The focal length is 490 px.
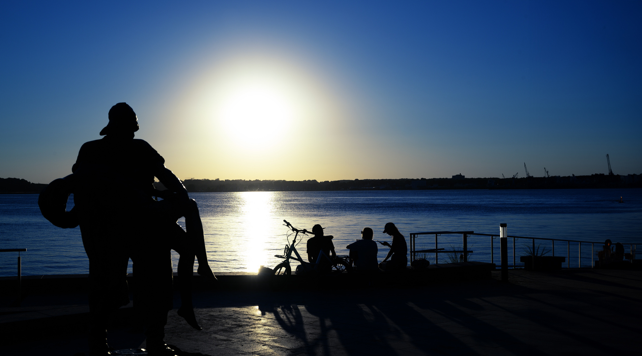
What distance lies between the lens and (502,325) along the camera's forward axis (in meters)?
6.50

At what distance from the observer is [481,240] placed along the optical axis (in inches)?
1603

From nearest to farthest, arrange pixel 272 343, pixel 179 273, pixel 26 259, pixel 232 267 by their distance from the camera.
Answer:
pixel 179 273 → pixel 272 343 → pixel 232 267 → pixel 26 259

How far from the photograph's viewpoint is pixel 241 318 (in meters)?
7.12

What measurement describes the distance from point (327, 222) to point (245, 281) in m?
49.4

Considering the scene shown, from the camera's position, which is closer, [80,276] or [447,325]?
[447,325]

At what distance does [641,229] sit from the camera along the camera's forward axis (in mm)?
49125

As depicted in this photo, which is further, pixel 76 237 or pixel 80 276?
pixel 76 237

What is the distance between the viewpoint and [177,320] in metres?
7.00

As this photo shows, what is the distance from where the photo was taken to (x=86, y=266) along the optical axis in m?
26.7

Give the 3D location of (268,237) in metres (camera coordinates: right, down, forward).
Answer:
(-4.67, 5.26, 43.81)

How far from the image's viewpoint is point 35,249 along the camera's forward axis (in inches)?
1423

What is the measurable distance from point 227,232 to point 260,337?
4434cm

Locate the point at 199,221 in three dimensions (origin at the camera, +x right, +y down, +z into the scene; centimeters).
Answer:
(-111, 40, 451)

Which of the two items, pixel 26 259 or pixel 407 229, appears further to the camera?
pixel 407 229

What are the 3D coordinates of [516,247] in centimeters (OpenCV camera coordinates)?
(1438, 512, 3619)

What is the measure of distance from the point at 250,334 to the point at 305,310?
1.71 m

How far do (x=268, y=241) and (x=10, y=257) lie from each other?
57.7ft

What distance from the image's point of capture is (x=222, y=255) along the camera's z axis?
97.9ft

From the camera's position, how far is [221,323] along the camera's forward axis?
672cm

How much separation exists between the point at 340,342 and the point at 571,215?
7668cm

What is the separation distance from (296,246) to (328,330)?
90.8 ft

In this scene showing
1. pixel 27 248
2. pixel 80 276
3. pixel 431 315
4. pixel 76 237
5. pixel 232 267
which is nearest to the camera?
pixel 431 315
